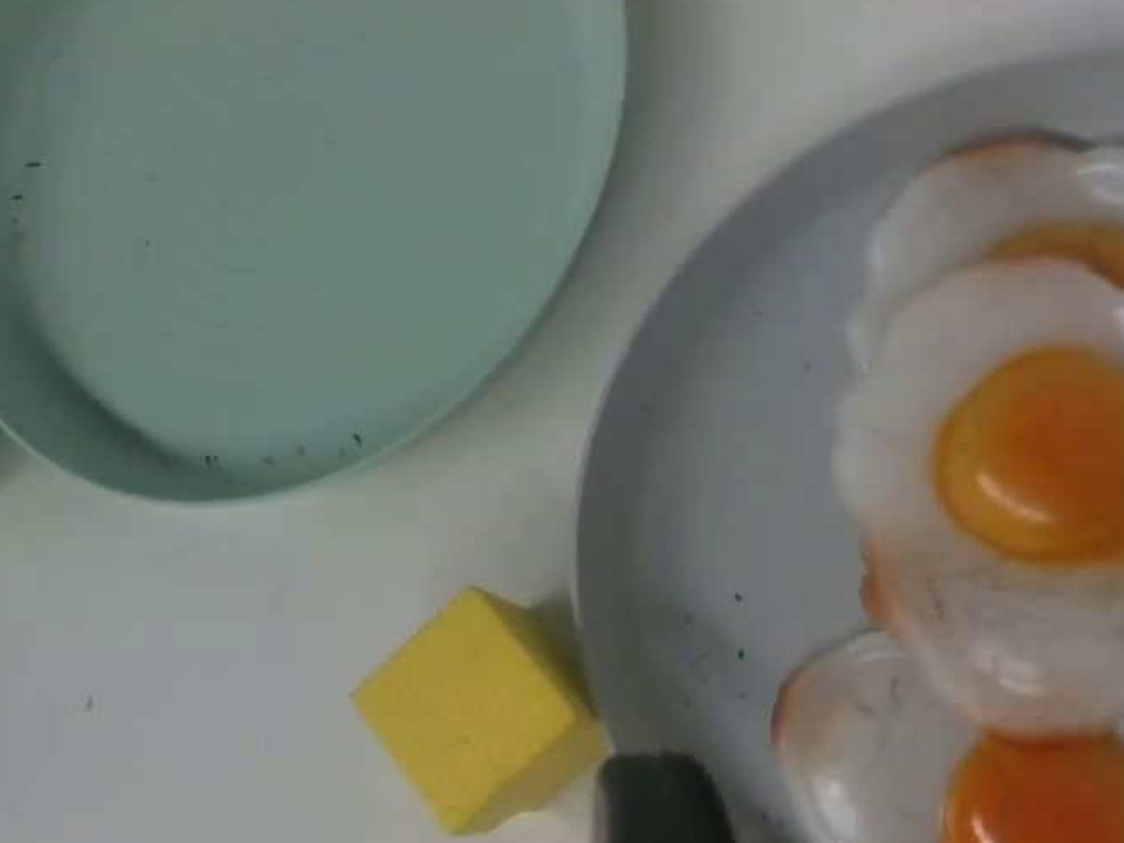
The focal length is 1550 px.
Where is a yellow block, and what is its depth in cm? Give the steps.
Location: (473, 711)
Edges: (420, 630), (546, 801)
Apparent span = sqrt((546 - 420)^2 + (801 - 630)^2) = 212 px
Real span: about 4.4 cm
Distance from the camera = focal length * real span / apparent span = 1550 * 4.4 / 212 = 32.2 cm
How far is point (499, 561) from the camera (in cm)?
34.2
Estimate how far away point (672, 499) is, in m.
0.324
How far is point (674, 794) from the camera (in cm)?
10.4
